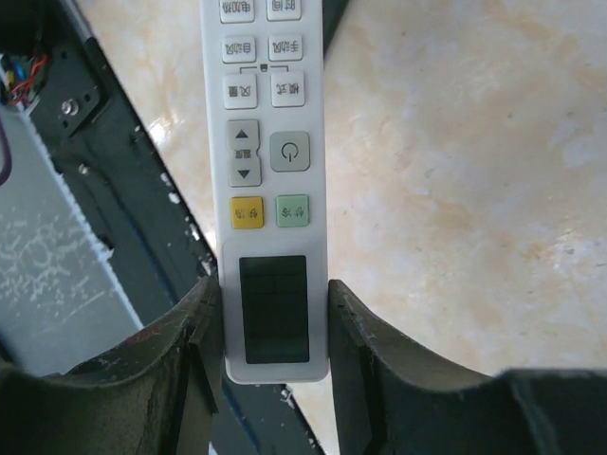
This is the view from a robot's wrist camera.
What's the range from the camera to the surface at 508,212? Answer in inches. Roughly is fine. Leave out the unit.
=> 9
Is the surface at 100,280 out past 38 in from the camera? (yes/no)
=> No.
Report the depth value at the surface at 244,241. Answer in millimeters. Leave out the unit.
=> 128
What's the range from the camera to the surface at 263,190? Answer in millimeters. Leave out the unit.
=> 126
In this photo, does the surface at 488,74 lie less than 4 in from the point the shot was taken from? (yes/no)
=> No.
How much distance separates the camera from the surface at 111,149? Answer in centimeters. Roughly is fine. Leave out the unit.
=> 34
